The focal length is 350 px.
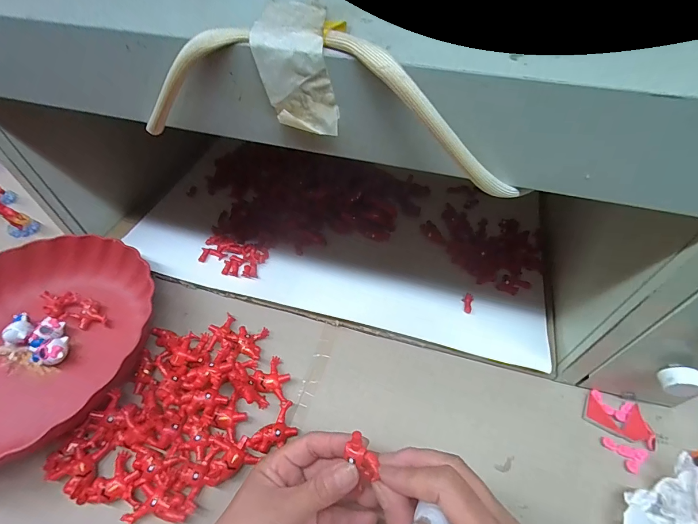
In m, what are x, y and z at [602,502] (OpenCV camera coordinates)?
(0.209, 0.197, 0.291)

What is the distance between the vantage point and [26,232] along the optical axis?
0.481m

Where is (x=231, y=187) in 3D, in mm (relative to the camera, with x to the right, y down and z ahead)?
(-170, -108, 512)

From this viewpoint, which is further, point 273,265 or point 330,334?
point 273,265

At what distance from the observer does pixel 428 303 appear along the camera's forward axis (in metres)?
0.399

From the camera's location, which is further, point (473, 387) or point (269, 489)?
point (473, 387)

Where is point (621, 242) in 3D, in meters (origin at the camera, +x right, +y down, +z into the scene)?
(0.228, -0.016, 0.296)

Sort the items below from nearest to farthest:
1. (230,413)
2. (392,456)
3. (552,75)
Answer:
(552,75) < (392,456) < (230,413)

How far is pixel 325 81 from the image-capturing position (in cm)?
19.2

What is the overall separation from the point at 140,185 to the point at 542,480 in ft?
1.939

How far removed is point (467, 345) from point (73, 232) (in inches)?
18.42

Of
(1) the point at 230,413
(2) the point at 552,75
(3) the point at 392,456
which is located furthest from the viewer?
(1) the point at 230,413

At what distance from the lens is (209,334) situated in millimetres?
374

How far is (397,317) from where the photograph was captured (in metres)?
0.393

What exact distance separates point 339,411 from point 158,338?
0.672 ft

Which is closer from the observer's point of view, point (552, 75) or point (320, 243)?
point (552, 75)

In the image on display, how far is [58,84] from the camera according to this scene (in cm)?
38.0

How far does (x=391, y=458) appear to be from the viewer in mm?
234

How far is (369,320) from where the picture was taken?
394 millimetres

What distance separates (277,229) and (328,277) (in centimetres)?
9.8

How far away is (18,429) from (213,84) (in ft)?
1.183

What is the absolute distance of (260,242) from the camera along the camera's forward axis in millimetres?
447

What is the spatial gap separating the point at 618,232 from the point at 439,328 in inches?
7.11
